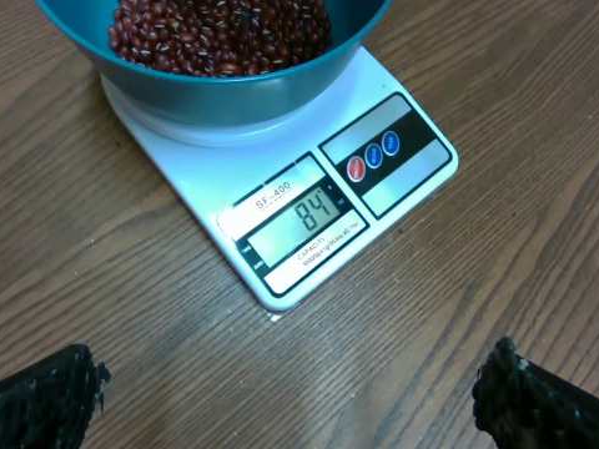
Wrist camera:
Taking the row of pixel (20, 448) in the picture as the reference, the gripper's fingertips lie above it.
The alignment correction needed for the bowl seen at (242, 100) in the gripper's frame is 1in to the left and 2in up.
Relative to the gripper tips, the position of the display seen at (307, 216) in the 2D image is higher.
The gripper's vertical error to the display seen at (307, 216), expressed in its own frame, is 1in down.
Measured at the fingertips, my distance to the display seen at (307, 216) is 5in.
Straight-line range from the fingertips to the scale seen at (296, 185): 6in.
